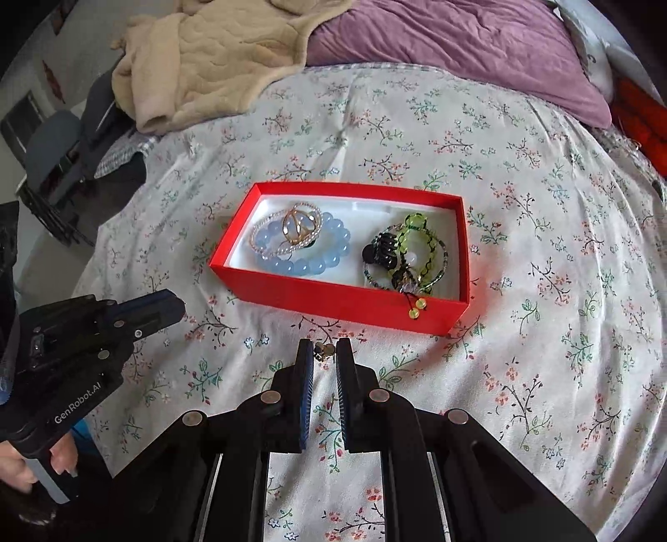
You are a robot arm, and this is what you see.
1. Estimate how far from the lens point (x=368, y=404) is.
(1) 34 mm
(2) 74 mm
2
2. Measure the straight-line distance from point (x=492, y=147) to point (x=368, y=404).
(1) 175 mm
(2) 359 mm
2
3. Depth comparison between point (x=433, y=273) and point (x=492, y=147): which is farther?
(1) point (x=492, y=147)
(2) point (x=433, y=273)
1
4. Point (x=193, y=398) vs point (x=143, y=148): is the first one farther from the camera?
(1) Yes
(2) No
2
